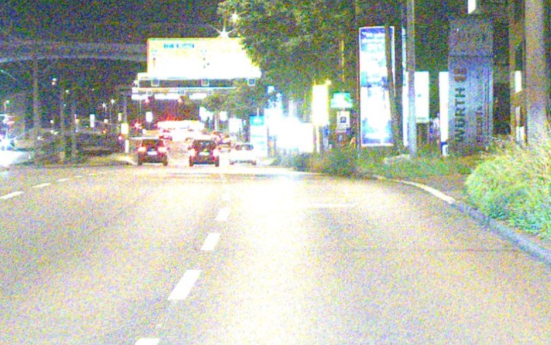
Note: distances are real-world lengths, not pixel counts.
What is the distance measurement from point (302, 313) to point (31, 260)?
591cm

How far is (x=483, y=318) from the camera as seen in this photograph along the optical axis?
17.0m

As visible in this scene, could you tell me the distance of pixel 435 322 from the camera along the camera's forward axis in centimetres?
1670

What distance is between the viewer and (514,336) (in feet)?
51.5

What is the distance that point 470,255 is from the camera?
24.0 meters

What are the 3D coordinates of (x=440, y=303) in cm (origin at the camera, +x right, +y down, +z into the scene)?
(123, 96, 1825)

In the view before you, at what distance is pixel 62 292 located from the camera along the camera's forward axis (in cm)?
1867

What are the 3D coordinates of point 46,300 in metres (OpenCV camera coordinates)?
(-1.71, 0.95, 18.44)

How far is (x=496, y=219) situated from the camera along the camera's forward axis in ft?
99.4

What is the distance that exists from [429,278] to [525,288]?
1.24 metres

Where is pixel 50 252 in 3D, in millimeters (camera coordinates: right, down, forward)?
(-2184, 774, 23994)

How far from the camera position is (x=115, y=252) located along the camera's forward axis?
24061mm

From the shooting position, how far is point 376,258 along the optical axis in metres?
23.3

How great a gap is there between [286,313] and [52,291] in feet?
8.02

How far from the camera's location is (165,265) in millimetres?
21929

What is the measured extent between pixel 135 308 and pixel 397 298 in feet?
7.07

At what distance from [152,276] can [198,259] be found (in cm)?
209
